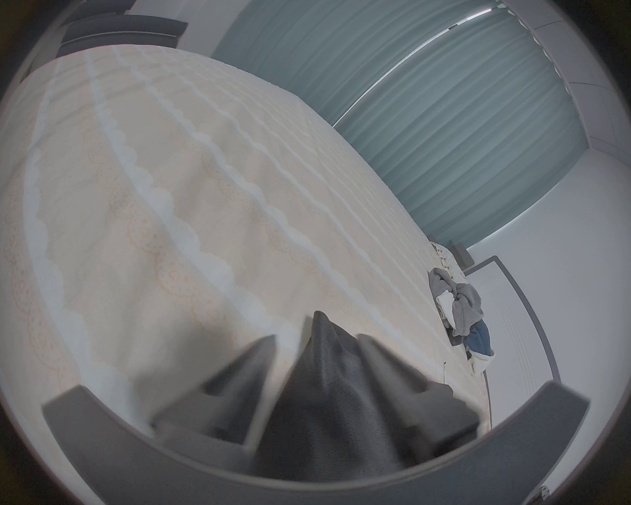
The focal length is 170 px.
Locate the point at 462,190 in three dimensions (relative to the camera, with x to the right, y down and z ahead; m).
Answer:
(1.266, -0.528, 1.111)

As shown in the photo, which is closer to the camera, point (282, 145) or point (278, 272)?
point (278, 272)

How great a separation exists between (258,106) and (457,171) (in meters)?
1.539

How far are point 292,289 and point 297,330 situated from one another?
29 millimetres

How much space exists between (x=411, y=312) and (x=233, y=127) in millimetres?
380

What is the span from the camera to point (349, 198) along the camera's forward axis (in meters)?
0.310

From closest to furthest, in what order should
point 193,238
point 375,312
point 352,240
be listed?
1. point 193,238
2. point 375,312
3. point 352,240

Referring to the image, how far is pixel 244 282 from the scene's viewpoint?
0.099m

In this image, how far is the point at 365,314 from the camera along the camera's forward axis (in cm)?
16.2

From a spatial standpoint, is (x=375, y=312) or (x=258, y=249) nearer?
(x=258, y=249)

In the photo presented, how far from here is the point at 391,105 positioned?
37.77 inches

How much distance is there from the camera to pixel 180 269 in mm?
76

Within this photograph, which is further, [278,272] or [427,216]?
[427,216]

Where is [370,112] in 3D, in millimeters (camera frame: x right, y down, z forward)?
(433, -1075, 1043)

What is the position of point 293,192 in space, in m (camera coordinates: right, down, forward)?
(-0.023, -0.070, 0.190)

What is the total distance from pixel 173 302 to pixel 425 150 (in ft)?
5.261

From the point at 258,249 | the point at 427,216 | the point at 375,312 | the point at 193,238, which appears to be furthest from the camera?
the point at 427,216

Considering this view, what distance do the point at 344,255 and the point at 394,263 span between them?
0.525 feet

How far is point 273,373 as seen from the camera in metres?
0.071

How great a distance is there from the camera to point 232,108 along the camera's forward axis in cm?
20.5

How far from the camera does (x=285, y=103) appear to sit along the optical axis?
0.479 m

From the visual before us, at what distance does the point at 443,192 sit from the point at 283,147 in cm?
152.8

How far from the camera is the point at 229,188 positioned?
0.418 feet
